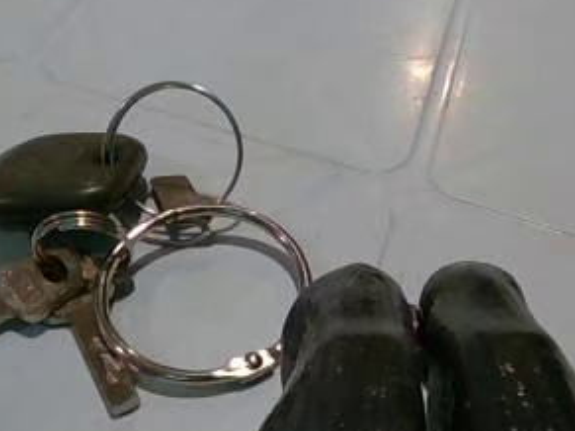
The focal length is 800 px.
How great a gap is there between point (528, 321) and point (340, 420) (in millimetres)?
28

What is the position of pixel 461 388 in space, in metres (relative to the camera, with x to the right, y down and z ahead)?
(0.016, 0.016, 0.071)

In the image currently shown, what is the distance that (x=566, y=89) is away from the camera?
0.639 feet

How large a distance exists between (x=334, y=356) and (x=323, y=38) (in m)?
0.153

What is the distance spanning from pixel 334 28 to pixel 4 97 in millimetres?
85

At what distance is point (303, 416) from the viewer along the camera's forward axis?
0.067m

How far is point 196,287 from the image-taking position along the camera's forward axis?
0.507ft

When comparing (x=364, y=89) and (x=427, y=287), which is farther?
(x=364, y=89)

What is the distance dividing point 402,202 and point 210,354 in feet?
0.173

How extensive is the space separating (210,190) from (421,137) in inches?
1.96

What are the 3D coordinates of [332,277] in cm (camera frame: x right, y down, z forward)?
(0.6, 0.8, 10.0)

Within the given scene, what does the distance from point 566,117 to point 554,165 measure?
0.059 feet

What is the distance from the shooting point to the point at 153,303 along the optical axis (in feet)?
0.501

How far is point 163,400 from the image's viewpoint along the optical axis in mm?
135

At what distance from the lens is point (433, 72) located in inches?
7.94

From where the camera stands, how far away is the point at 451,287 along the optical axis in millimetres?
97

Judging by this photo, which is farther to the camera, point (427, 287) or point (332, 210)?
point (332, 210)

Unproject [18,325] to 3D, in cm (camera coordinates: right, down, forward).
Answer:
(-4.8, 2.0, 14.9)

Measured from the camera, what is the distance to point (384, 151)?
0.179m

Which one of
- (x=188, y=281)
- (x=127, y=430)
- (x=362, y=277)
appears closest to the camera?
(x=362, y=277)

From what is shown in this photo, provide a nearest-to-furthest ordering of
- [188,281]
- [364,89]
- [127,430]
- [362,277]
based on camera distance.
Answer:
[362,277], [127,430], [188,281], [364,89]

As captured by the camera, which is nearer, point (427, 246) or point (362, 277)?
point (362, 277)

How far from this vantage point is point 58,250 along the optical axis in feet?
0.501
